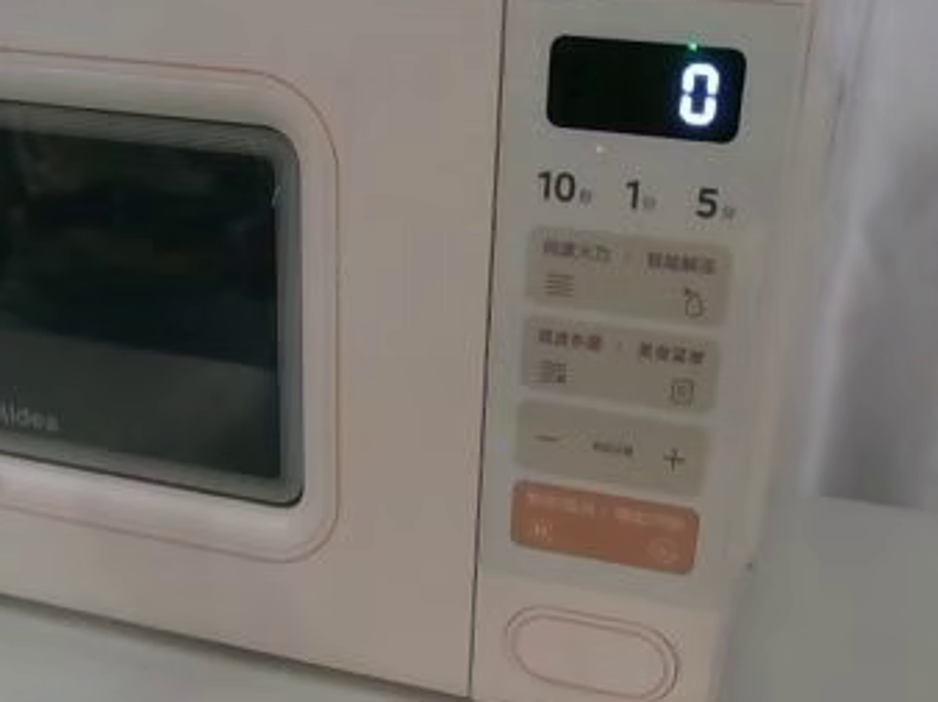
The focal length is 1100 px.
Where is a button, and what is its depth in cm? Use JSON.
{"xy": [598, 653], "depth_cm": 35.9}
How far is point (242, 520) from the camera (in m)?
0.379
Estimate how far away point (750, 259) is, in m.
0.302
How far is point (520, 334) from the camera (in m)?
0.326
